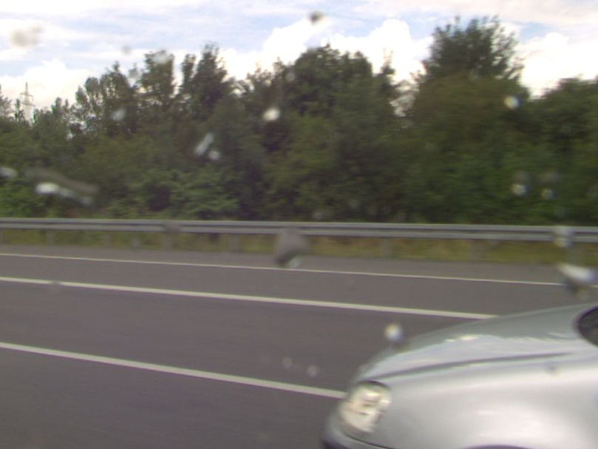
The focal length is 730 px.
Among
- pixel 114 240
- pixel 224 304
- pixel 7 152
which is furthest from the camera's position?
pixel 7 152

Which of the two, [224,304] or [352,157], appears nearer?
[224,304]

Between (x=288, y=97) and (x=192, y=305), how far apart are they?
31150mm

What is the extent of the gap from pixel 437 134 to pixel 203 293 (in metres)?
18.8

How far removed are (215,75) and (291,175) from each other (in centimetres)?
1882

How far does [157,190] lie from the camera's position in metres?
31.4

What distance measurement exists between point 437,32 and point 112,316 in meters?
39.3

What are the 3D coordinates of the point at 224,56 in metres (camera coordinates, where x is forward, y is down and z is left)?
(47.01, -10.57, 4.95)

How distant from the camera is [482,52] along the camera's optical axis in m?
44.9

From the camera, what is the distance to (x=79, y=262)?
606 inches

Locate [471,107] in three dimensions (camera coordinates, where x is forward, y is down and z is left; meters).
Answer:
(28.23, -4.25, -6.39)

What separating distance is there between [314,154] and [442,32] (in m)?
18.6

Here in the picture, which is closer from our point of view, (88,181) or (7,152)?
(88,181)

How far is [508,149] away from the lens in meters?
28.3

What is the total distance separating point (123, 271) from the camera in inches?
546

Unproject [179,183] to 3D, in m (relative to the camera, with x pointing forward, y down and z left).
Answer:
(31.17, -1.73, 5.24)

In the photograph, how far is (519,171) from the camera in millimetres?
26835

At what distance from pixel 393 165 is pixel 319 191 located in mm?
3032

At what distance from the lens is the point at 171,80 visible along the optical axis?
47362 mm

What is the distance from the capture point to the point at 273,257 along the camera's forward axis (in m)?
17.6

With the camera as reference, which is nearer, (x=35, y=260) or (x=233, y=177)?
(x=35, y=260)

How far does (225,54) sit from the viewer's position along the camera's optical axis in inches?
1854

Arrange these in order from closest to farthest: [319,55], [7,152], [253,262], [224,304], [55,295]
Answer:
[224,304], [55,295], [253,262], [7,152], [319,55]
